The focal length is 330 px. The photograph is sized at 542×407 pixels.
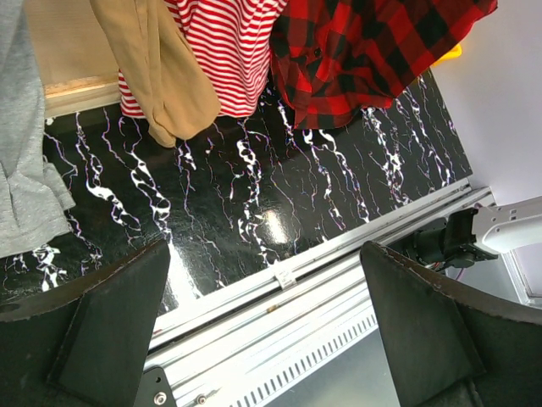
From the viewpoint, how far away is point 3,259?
364 mm

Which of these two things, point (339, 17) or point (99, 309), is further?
point (339, 17)

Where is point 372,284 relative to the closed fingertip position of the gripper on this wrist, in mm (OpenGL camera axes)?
(44, -14, 10)

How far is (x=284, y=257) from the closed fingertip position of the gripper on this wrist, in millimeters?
376

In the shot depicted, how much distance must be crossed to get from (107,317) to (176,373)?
0.378 metres

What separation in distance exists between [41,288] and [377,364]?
507 mm

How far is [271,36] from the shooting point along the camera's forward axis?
51.9 centimetres

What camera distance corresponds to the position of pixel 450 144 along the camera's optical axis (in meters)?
0.780

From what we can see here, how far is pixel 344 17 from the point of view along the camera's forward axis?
1.730ft

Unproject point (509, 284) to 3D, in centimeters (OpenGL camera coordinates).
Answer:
(55.8, -18.3, -76.8)

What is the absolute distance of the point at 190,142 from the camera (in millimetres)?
490

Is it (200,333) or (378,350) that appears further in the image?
(378,350)

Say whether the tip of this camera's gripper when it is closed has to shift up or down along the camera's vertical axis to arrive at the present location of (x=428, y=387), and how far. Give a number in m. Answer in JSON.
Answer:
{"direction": "down", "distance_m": 0.031}

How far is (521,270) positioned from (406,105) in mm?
487

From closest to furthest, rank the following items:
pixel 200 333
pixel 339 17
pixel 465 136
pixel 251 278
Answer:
pixel 200 333 → pixel 251 278 → pixel 339 17 → pixel 465 136

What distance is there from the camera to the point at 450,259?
558mm

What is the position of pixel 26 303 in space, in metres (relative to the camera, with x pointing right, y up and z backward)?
(-0.059, -0.024, -0.079)

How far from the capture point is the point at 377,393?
54.0 centimetres

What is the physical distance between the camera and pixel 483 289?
72.2 centimetres

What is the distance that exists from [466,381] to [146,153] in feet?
1.497

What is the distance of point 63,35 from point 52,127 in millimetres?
133

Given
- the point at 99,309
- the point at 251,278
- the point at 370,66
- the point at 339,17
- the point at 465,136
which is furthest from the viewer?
the point at 465,136

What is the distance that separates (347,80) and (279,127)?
0.619 ft

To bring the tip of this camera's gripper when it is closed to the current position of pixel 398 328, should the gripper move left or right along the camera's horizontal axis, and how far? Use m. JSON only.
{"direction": "right", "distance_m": 0.045}

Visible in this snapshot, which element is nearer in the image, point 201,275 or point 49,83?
point 49,83

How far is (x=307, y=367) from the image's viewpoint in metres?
0.496

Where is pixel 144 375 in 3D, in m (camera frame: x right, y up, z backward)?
(-0.154, -0.202, -0.393)
